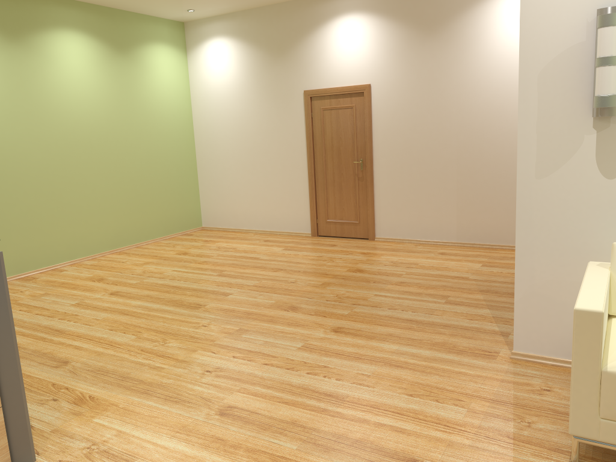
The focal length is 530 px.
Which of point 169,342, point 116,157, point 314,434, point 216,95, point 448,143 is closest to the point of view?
point 314,434

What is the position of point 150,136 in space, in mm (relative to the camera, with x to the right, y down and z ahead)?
(-2368, -1412, 7999)

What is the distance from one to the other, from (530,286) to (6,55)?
6.07 metres

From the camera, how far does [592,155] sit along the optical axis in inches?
121

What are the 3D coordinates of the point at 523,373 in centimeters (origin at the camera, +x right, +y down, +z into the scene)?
(133, 89, 331)

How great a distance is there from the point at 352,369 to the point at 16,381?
6.37ft

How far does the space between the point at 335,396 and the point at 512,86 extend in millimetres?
4592

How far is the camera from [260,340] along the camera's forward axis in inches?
160

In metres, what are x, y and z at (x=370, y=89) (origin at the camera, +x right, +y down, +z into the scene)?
(0.82, -1.88, 7.06)

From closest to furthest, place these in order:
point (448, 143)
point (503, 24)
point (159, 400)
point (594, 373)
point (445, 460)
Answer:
1. point (594, 373)
2. point (445, 460)
3. point (159, 400)
4. point (503, 24)
5. point (448, 143)

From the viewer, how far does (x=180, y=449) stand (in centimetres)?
270

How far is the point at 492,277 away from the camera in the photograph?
5.40 meters

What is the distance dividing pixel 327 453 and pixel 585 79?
2480 millimetres

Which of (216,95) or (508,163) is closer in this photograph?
(508,163)

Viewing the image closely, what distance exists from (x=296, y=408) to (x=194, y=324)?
1720 mm

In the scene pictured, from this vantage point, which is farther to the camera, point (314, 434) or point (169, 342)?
point (169, 342)

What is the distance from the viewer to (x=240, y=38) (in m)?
7.99

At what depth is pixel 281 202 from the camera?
816cm

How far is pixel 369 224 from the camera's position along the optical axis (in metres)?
7.43

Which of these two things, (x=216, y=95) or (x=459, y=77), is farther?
(x=216, y=95)

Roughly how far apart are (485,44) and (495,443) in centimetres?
500

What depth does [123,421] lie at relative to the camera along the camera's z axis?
2.99 metres

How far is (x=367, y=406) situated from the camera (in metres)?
3.02
